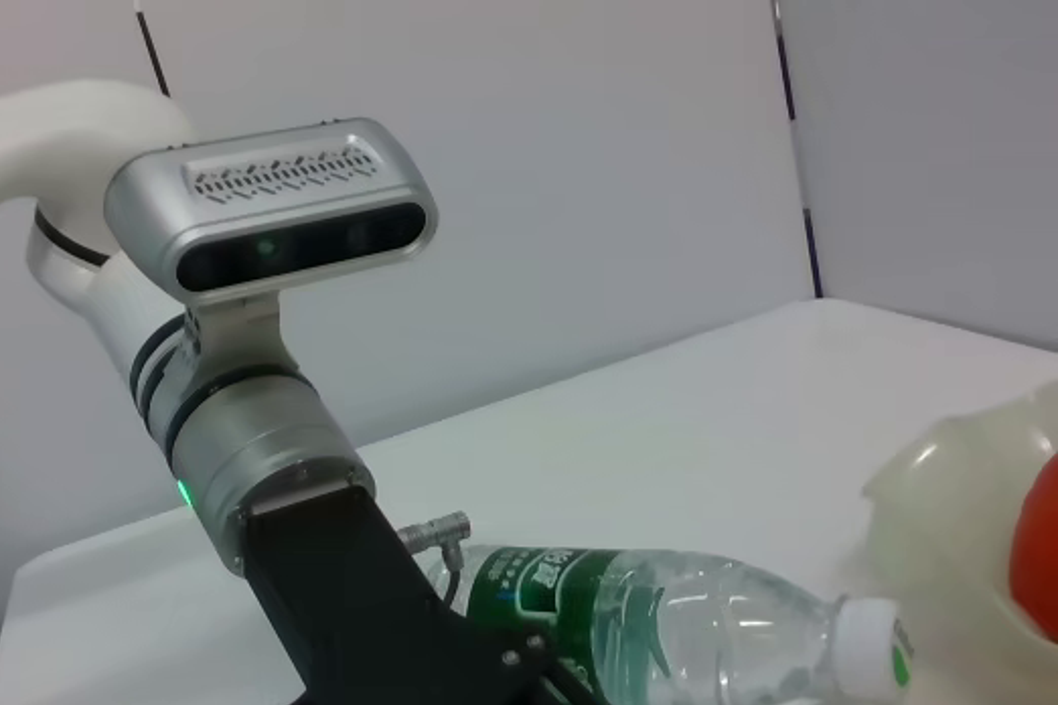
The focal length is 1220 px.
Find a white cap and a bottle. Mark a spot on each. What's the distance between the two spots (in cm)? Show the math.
White cap: at (870, 649), depth ~ 38.8 cm
Bottle: at (686, 639), depth ~ 41.4 cm
Difference in the image plane ~ 5.2 cm
Depth difference = 41.4 - 38.8 = 2.6 cm
Total distance = sqrt(difference in the image plane**2 + depth difference**2) = sqrt(5.2**2 + 2.6**2) = 5.8 cm
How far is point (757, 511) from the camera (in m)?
0.59
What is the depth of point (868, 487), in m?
0.46
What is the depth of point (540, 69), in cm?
81.3
